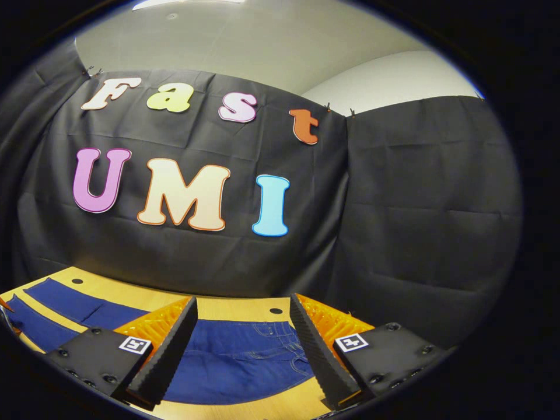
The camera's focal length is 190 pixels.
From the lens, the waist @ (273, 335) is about 485 millimetres away.
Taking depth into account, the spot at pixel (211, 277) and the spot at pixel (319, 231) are 634 millimetres apart.
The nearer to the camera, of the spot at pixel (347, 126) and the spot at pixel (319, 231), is the spot at pixel (319, 231).
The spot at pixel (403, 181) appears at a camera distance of 870 millimetres.
